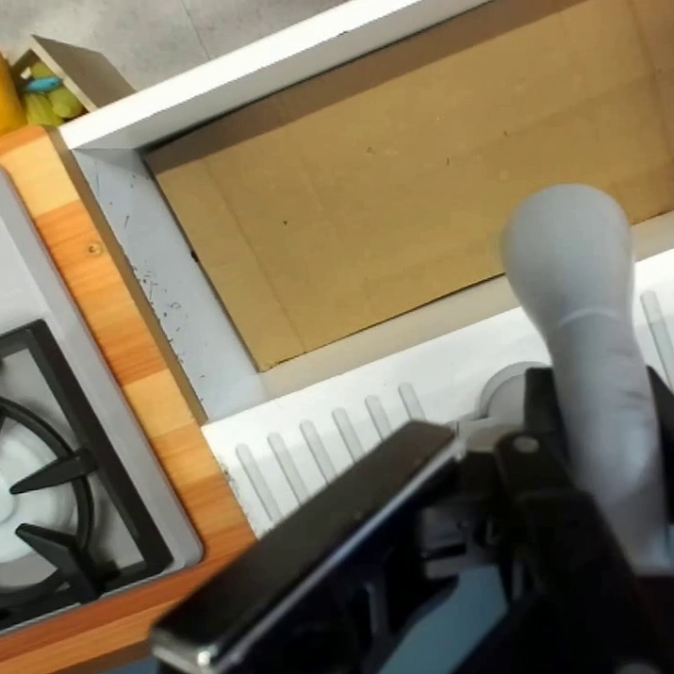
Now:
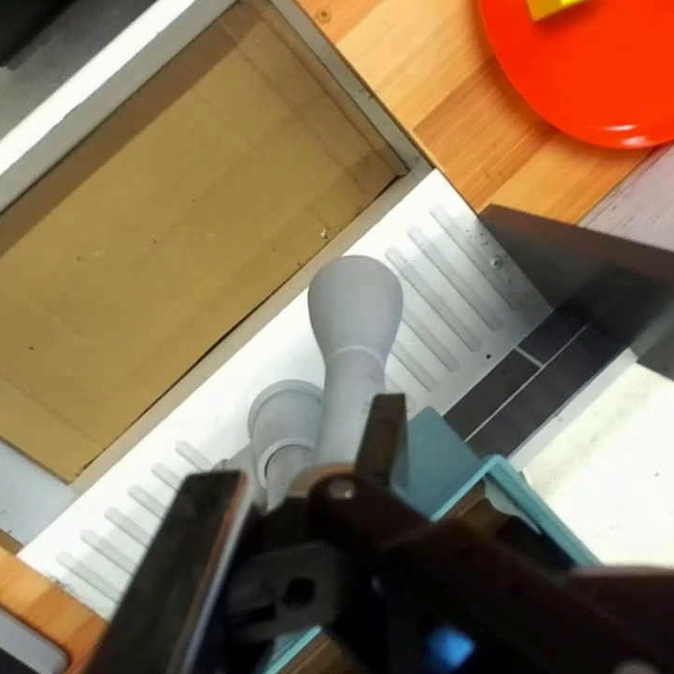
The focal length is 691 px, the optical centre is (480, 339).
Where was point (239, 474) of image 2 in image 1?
on the gripper
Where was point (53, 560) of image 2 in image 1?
[232, 448]
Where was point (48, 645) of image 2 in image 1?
[191, 531]
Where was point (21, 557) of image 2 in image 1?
[203, 432]
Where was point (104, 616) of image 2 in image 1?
[253, 526]
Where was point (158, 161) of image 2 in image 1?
[490, 79]
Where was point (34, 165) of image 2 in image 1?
[379, 35]
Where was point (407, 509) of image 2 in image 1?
on the gripper
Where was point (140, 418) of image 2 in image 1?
[355, 335]
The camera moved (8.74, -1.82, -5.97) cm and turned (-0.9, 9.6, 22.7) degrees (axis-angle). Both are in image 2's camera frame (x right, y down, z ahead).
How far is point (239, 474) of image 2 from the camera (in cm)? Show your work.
Match in image 1: it moves with the camera, so can't triangulate
Depth by eye ≈ 11.3 cm
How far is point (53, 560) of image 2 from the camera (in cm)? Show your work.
Match in image 1: (232, 448)
Lens distortion: small
Without the rotation = (232, 448) rotated by (0.9, -9.6, -22.7) degrees = (162, 561)
Parallax in x = 162 − 53 = 109 px
Pixels from centre = 162 − 480 = -318 px
Depth = (focal length × move right − pixels from centre × move ahead) ÷ parallax = (691 × 8.74 − (-318) × (-5.97)) ÷ 109 = (6039.34 − 1898.46) ÷ 109 = 4140.88 ÷ 109 = 38.0 cm
